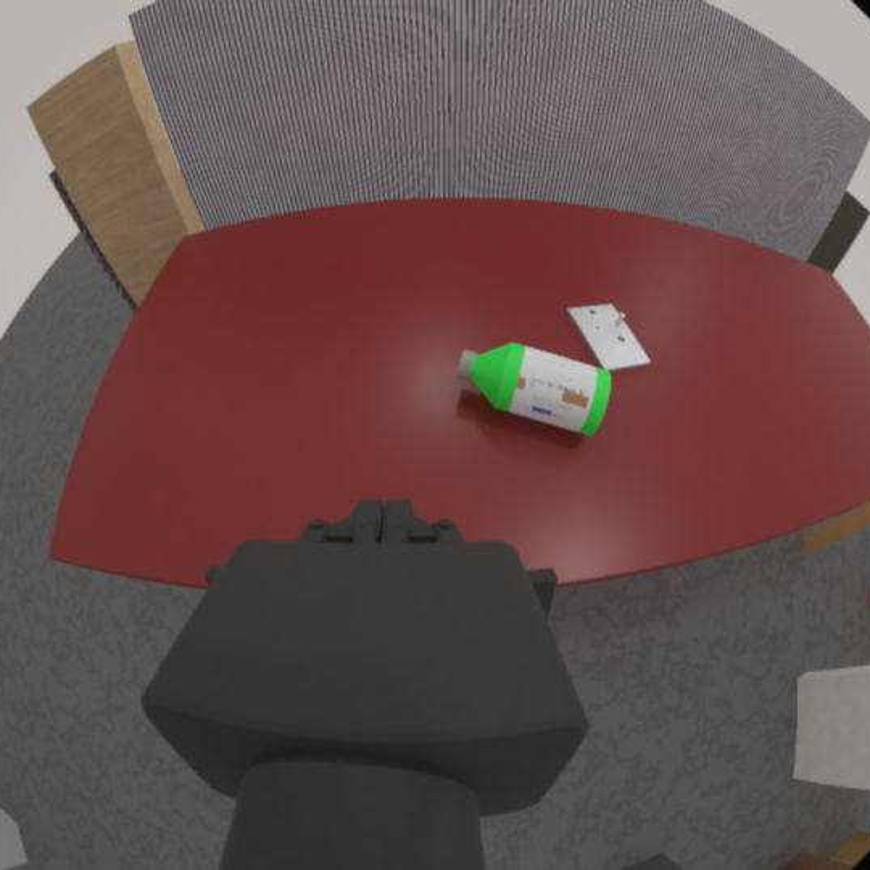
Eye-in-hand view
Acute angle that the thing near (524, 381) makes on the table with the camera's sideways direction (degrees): 18
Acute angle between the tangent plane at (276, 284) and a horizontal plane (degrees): 0
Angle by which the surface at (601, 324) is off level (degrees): 0
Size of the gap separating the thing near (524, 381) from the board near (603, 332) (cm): 5
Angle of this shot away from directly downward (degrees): 29
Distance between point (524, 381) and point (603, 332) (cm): 19
